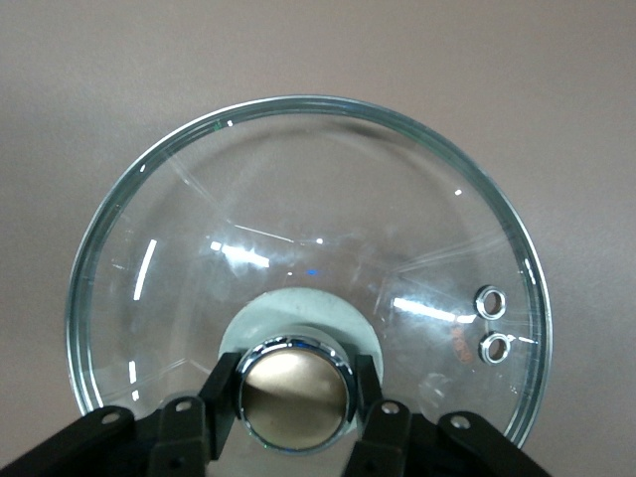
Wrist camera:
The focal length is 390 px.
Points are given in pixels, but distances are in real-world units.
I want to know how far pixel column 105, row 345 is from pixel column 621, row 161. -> 30.4 cm
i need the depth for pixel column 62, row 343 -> 22.9 cm
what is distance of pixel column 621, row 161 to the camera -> 21.5 cm
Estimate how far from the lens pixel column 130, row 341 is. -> 21.2 cm
